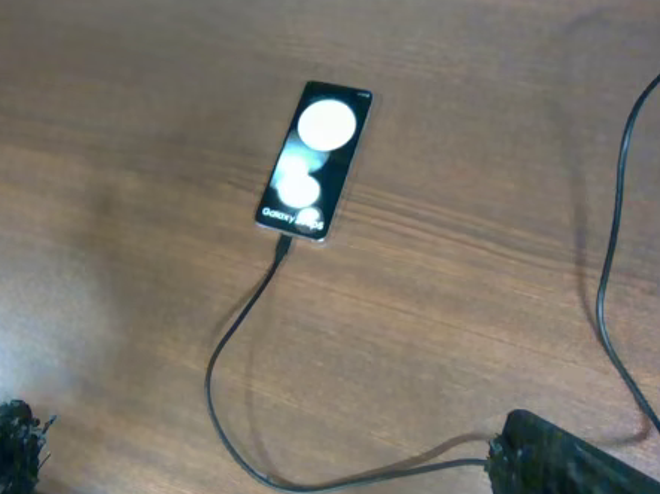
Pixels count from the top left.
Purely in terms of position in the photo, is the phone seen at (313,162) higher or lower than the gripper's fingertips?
Higher.

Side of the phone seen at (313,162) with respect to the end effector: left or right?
Right.

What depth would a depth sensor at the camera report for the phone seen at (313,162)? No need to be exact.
47 centimetres.

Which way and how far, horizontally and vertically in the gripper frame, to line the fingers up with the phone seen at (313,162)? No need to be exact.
Right 4 centimetres / down 4 centimetres.

